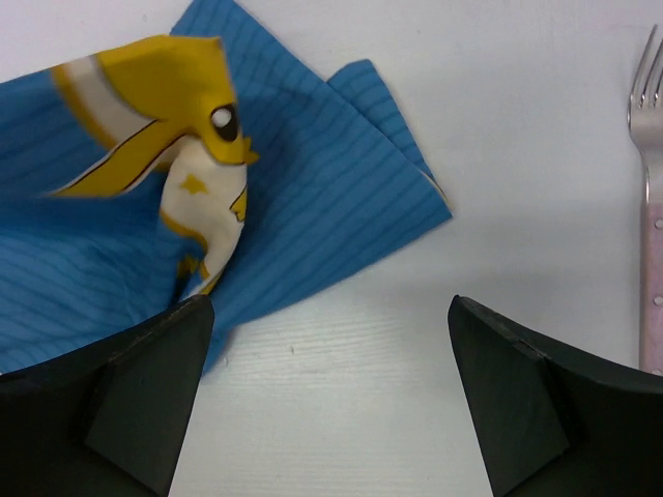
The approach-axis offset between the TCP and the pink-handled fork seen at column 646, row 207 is 10 cm.
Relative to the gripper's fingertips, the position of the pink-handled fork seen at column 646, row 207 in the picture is higher.
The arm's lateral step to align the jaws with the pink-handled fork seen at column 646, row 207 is 19 cm to the right.
